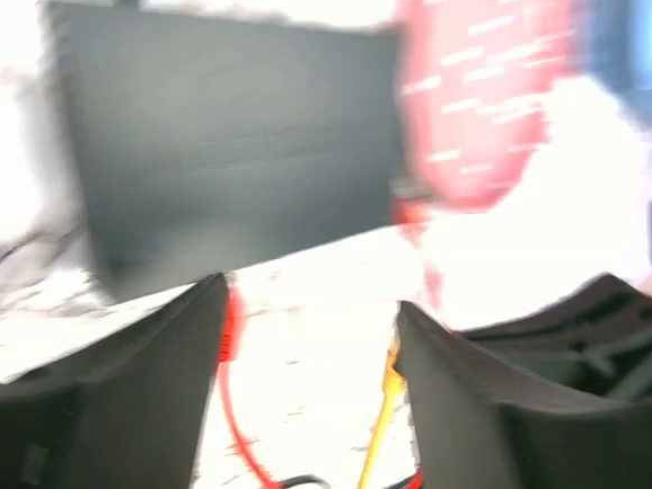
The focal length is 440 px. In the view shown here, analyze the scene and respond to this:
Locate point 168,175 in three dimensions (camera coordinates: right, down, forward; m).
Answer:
(-0.058, -0.026, 0.164)

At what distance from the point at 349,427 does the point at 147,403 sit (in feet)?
0.854

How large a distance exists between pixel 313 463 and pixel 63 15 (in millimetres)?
288

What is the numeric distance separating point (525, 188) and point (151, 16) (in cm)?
37.1

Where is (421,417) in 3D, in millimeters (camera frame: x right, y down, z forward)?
(24, 43, 109)

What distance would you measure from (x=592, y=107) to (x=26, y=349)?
1.816 feet

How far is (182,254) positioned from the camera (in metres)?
0.174

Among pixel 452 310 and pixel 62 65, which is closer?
pixel 62 65

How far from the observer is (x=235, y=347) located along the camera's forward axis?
234 millimetres

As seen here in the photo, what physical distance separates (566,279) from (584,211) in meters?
0.090

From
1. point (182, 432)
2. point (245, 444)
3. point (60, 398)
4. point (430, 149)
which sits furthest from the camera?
point (430, 149)

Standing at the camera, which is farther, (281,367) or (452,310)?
(452,310)

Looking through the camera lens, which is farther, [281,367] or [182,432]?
[281,367]

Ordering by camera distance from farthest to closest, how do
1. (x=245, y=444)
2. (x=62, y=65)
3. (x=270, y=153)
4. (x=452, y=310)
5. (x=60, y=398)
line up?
(x=452, y=310) > (x=245, y=444) > (x=270, y=153) > (x=62, y=65) > (x=60, y=398)

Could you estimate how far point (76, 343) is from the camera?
0.179 metres

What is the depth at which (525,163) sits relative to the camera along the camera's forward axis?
13.94 inches

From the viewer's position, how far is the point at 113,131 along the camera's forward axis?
0.147 meters

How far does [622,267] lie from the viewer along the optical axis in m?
0.656

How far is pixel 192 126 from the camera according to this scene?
0.165 meters

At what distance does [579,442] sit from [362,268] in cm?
24.3

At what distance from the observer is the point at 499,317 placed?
1.481 feet

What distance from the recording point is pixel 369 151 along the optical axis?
23.1 cm

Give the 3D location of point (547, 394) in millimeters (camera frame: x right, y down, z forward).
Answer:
(35, 24, 68)
